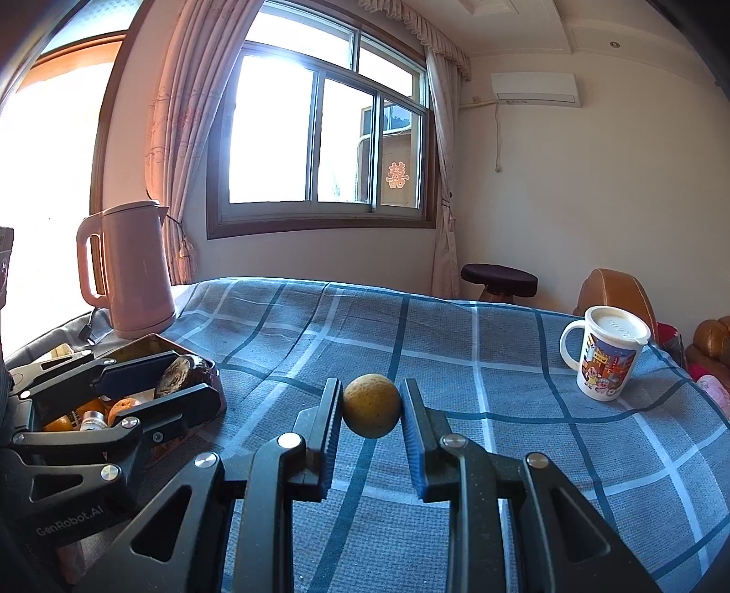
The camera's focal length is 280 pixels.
The camera sees pixel column 430, row 231 at a depth of 229 cm.
The z-distance from the camera to pixel column 383, row 252 is 191 cm.
The straight-line distance between pixel column 302, row 469 and pixel column 196, row 245 is 122 cm.
Between pixel column 196, row 245 and pixel column 302, row 469, the one that lies farther from the camera is pixel column 196, row 245.
From where the picture was taken, pixel column 593, row 266 is about 167 cm away.
The depth of pixel column 205, row 297 is 46 cm.
